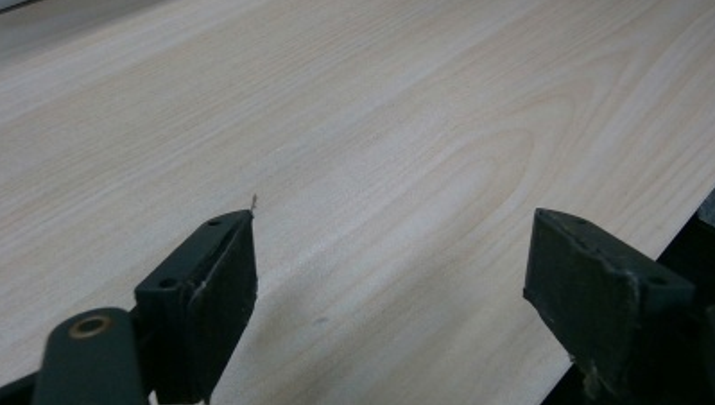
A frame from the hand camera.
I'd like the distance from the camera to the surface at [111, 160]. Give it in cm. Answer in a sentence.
The surface at [111, 160] lies at roughly 14 cm from the camera.

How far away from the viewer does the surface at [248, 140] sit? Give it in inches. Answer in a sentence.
The surface at [248, 140] is at a depth of 6 in.

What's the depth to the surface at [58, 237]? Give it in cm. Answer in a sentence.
The distance between the lens and the surface at [58, 237] is 13 cm.

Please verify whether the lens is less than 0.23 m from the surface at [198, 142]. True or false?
True.

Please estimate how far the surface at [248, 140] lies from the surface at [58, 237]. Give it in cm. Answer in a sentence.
From the surface at [248, 140] to the surface at [58, 237] it is 7 cm.

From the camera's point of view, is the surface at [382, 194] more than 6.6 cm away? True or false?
True.

